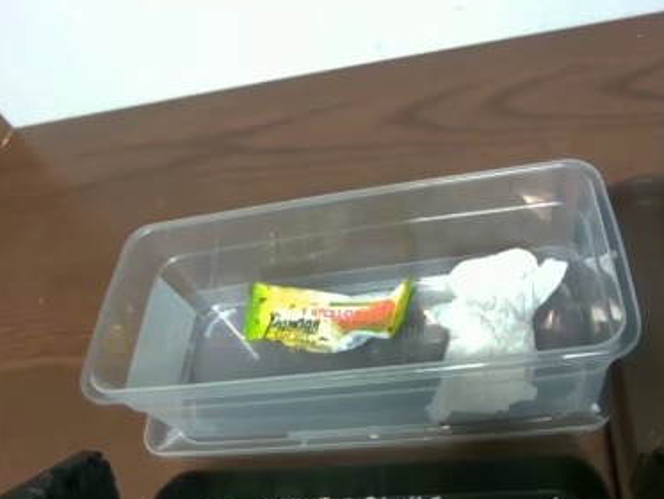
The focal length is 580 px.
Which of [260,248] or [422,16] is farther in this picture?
[422,16]

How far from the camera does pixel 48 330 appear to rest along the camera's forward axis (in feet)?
1.773

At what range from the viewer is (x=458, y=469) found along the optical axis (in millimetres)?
348

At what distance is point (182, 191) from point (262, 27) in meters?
0.194

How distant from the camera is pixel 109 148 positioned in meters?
0.690

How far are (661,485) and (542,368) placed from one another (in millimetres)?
224

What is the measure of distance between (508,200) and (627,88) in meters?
0.231

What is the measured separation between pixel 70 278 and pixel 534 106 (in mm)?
471

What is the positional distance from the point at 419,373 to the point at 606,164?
0.278 metres

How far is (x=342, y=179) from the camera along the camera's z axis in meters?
0.544

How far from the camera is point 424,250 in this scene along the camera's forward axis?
42.2cm

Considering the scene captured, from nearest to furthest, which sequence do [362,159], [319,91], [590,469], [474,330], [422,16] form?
[590,469], [474,330], [362,159], [422,16], [319,91]

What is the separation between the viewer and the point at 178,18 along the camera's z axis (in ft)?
2.069

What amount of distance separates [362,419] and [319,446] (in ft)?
0.135

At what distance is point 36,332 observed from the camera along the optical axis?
544mm

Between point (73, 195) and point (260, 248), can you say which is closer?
point (260, 248)

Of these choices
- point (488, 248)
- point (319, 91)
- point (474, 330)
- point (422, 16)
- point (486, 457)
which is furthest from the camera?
point (319, 91)

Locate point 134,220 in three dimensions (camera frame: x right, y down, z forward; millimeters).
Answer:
(-198, -29, 600)

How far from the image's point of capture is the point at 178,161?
636 millimetres

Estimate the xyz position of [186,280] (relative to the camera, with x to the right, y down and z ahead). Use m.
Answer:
(-0.112, 0.024, 0.454)

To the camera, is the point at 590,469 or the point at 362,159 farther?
the point at 362,159

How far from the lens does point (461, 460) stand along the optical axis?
1.151 ft

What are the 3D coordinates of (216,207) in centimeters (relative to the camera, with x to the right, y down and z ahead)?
(-11.1, -4.0, 57.4)
